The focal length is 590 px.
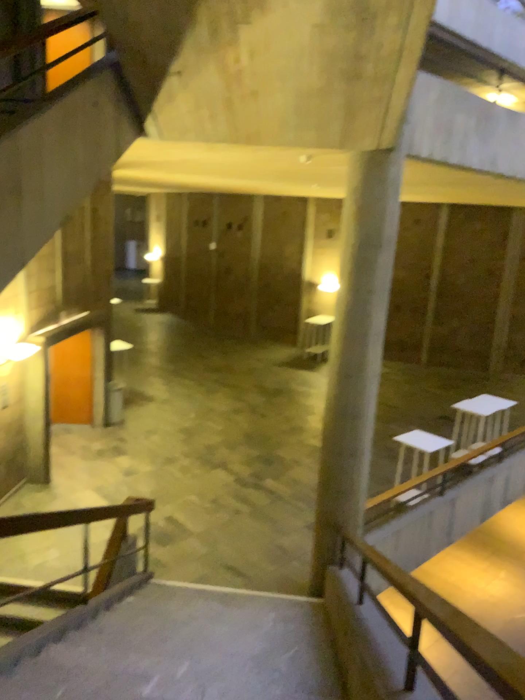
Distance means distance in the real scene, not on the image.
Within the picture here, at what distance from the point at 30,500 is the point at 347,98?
3.90 m

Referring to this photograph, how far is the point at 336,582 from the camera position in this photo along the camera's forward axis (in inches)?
174

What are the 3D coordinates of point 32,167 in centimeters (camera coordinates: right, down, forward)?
(-139, -107, 357)

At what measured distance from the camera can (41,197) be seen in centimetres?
371

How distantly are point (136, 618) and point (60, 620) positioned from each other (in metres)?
0.65

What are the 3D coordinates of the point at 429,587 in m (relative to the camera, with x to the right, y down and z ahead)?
(0.60, 0.88, 2.10)

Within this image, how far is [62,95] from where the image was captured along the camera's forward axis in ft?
12.9

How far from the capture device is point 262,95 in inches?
190

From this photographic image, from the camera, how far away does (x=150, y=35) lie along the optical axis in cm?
422

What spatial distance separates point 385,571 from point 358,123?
367 cm

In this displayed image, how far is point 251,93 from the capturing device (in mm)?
4805

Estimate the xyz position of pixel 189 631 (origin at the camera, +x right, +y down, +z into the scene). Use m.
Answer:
(-0.53, 2.10, 4.26)

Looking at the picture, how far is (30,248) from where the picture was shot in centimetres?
362

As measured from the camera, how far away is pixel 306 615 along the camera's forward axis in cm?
490

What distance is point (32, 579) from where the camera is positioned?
12.4 ft

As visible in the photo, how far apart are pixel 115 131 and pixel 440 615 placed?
4266mm
